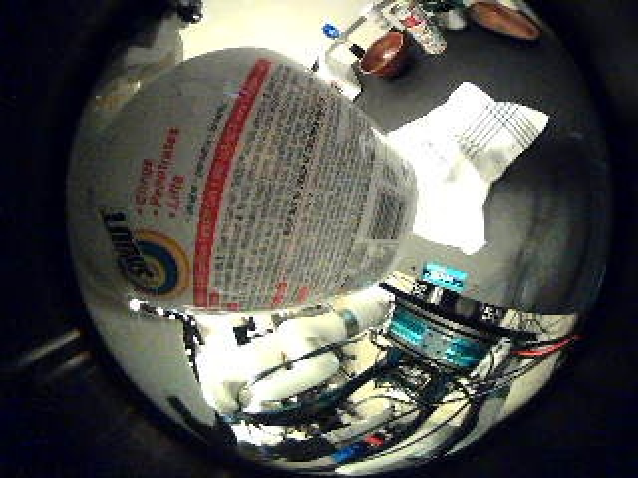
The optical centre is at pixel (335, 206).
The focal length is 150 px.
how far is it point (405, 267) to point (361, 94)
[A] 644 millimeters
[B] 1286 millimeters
A
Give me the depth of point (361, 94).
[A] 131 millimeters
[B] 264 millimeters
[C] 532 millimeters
C
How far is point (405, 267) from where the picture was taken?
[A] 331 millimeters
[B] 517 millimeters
A
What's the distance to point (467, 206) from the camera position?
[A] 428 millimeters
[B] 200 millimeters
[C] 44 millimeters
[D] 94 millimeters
B
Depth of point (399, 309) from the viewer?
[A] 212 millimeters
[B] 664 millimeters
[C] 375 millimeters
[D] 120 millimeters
C
